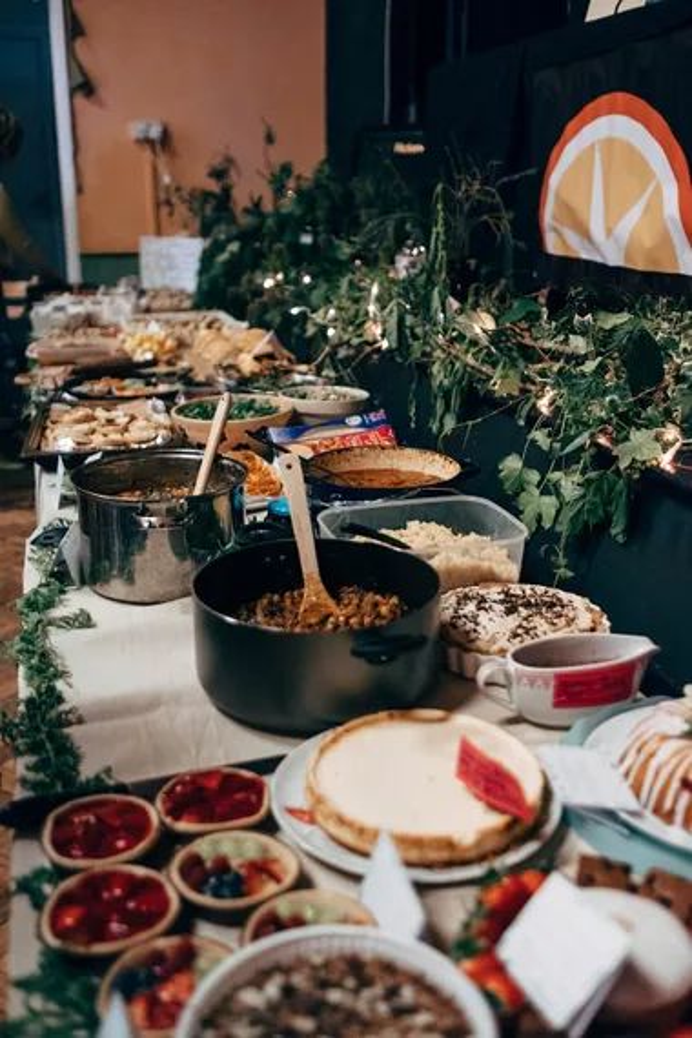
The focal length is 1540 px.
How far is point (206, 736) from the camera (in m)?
1.641
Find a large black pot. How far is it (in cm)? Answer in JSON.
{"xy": [314, 658], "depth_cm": 156.9}
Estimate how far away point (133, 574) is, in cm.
194.9
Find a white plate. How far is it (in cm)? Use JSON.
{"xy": [359, 864], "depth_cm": 141.5}
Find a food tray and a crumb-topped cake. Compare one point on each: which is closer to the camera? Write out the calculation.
Food tray: at (434, 512), depth ≈ 214.9 cm
Crumb-topped cake: at (335, 1002), depth ≈ 122.4 cm
Comparison: 122.4 < 214.9
Closer to the camera: crumb-topped cake
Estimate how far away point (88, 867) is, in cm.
141.6
